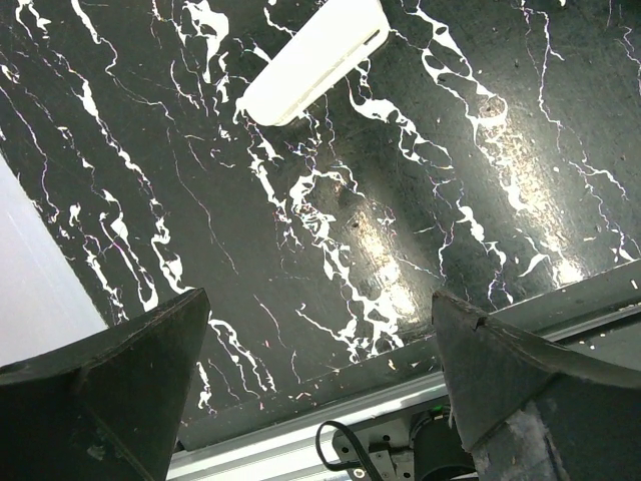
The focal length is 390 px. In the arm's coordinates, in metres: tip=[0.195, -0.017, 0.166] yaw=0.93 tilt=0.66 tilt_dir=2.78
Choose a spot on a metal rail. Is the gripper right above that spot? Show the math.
Metal rail: pixel (299, 431)
Where the gripper would land: (363, 222)
Error right in the picture: about -0.052 m
Error up in the picture: about -0.200 m
Picture right, in the arm's axes = (cos(yaw), sin(yaw)) = (cos(0.93), sin(0.93)) = (0.598, 0.802)
Picture up, in the arm's axes = (-sin(yaw), cos(yaw)) = (-0.802, 0.598)
Move = error right * picture right + error up * picture up = -0.052 * (0.598, 0.802) + (-0.200) * (-0.802, 0.598) = (0.129, -0.161) m
New position = tip + move = (0.195, -0.017) + (0.129, -0.161) = (0.324, -0.178) m
Distance to move = sqrt(0.129^2 + (-0.161)^2) = 0.206 m
Lined up (within 0.02 m)? 0.206 >= 0.02, so no
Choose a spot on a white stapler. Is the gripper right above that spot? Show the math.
White stapler: pixel (312, 58)
Where the gripper would land: (363, 222)
Error right in the picture: about -0.028 m
Error up in the picture: about 0.108 m
Picture right, in the arm's axes = (cos(yaw), sin(yaw)) = (cos(0.93), sin(0.93)) = (0.598, 0.802)
Picture up, in the arm's axes = (-sin(yaw), cos(yaw)) = (-0.802, 0.598)
Move = error right * picture right + error up * picture up = -0.028 * (0.598, 0.802) + 0.108 * (-0.802, 0.598) = (-0.103, 0.042) m
New position = tip + move = (0.195, -0.017) + (-0.103, 0.042) = (0.092, 0.025) m
Distance to move = sqrt((-0.103)^2 + 0.042^2) = 0.111 m
Lined up (within 0.02 m)? 0.111 >= 0.02, so no
